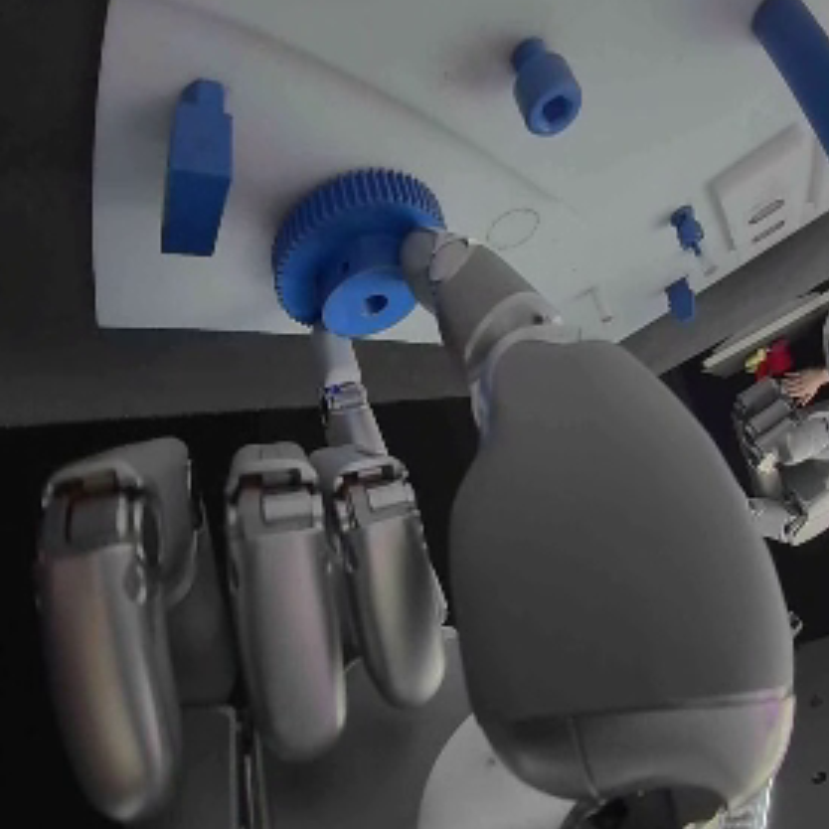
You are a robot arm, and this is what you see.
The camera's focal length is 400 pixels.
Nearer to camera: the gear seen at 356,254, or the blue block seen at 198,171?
the blue block

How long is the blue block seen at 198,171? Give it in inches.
1.2 inches

